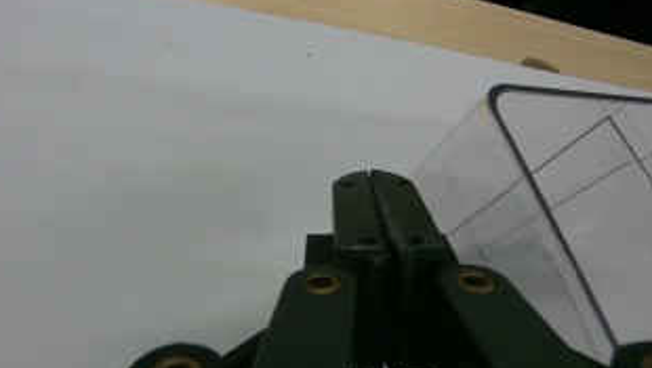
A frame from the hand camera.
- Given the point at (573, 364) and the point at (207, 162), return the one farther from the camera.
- The point at (207, 162) is deeper.
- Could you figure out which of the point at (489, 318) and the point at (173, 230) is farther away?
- The point at (173, 230) lies farther out.
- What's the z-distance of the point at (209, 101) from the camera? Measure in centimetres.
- Somewhere near 18.9 centimeters.
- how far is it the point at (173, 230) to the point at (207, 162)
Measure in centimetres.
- About 3.1 centimeters apart.
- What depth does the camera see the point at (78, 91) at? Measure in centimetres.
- Looks like 16.9 centimeters.
